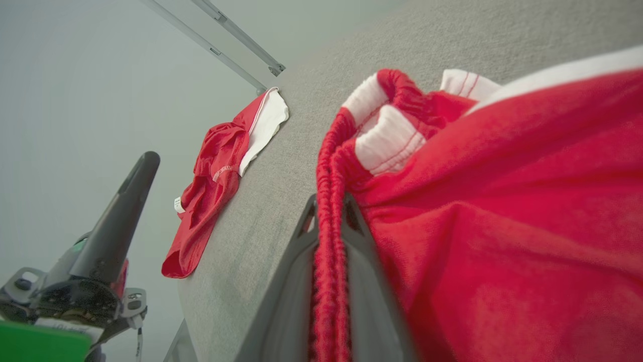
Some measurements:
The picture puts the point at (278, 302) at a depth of 6.1 cm.
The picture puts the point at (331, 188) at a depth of 9.8 cm.
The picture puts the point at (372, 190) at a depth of 10.7 cm.
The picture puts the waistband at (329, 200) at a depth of 9.3 cm.
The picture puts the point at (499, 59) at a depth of 15.6 cm.
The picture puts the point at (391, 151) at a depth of 10.4 cm.
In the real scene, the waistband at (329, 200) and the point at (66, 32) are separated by 98.6 cm, point to point.
